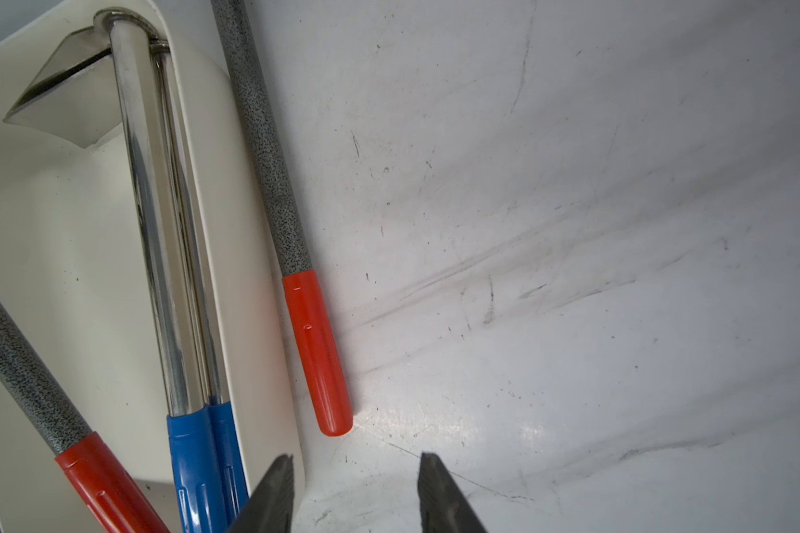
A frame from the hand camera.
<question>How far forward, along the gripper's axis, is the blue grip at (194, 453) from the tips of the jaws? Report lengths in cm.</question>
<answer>7.8 cm</answer>
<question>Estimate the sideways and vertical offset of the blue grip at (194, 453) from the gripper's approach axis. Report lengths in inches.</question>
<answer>left: 4.2 in, then down: 3.6 in</answer>
